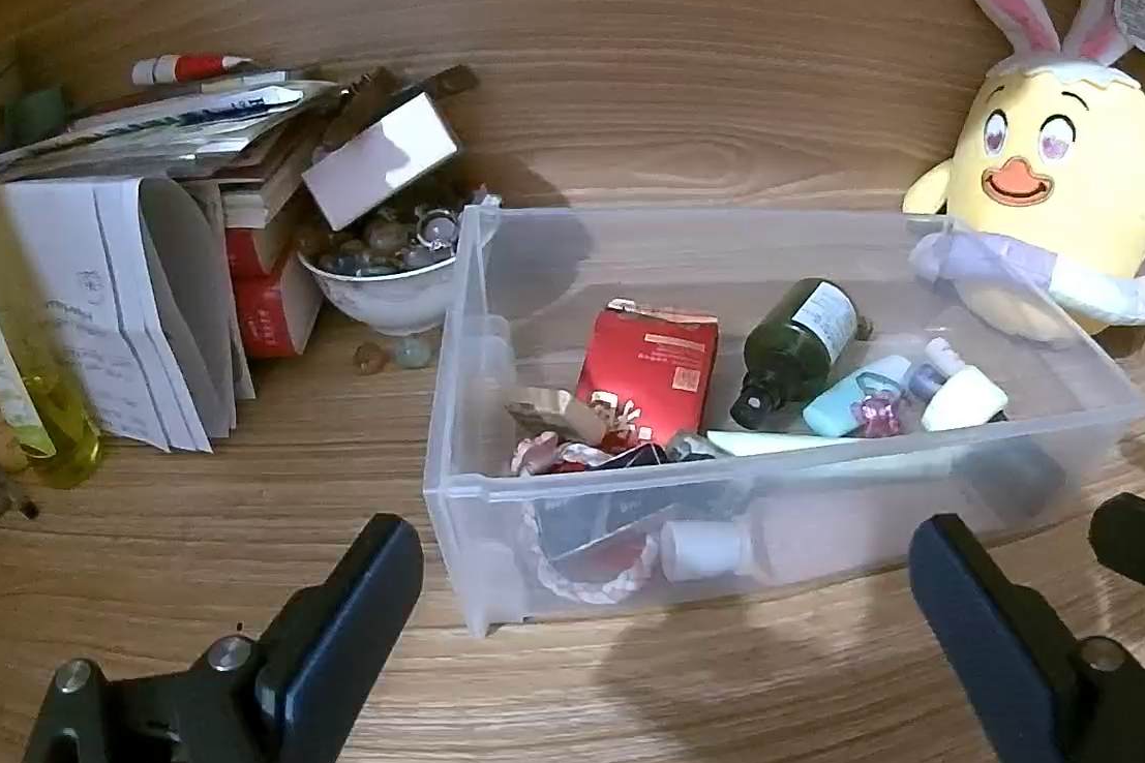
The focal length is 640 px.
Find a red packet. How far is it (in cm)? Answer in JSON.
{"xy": [646, 370], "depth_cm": 27.3}
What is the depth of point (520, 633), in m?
0.195
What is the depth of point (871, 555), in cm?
21.5
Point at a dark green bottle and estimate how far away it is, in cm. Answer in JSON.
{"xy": [790, 352], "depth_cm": 27.6}
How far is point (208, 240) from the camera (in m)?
0.222
